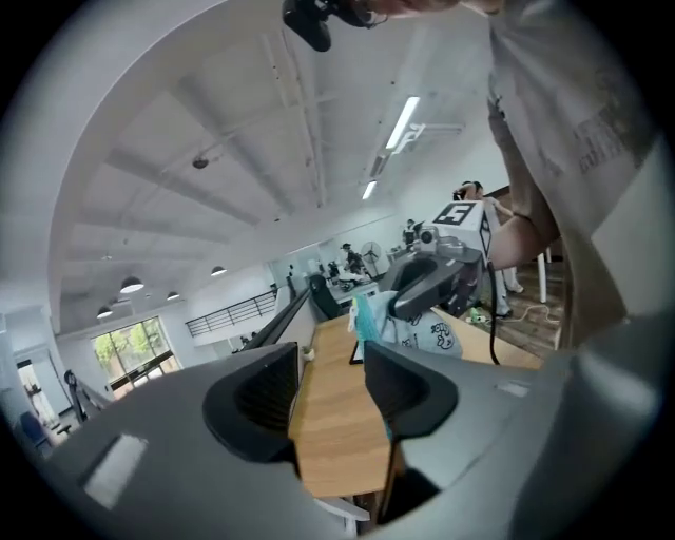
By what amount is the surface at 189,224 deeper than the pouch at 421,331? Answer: roughly 349 cm
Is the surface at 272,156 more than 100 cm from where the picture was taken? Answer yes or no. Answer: yes
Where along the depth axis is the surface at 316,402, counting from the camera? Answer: roughly 50 cm
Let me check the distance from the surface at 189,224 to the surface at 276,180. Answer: roughly 293 cm
